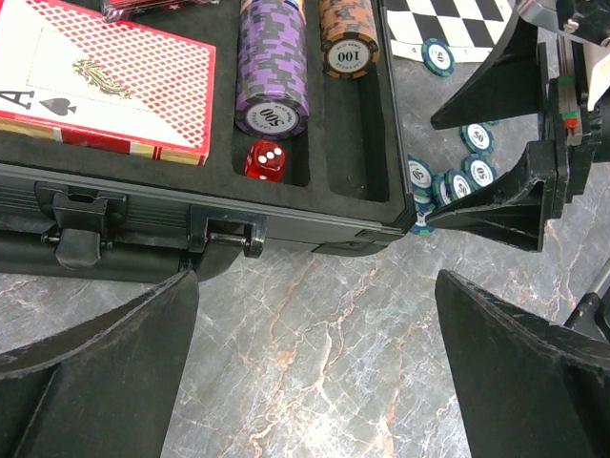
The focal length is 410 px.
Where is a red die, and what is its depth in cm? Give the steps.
Position in the image: (266, 155)
Edge pixels: (247, 157), (284, 164)
Size in pixels = √((284 − 247)² + (164 − 157)²) = 38 px
Actual size ≈ 1.9 cm
Distance from the camera = focal length × actual size / size in pixels = 410 × 1.9 / 38 = 20.5 cm
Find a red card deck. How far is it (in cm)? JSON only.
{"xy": [87, 81], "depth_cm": 17.2}
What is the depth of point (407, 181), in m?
0.244
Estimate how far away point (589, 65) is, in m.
0.194
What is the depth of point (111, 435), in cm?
8.7
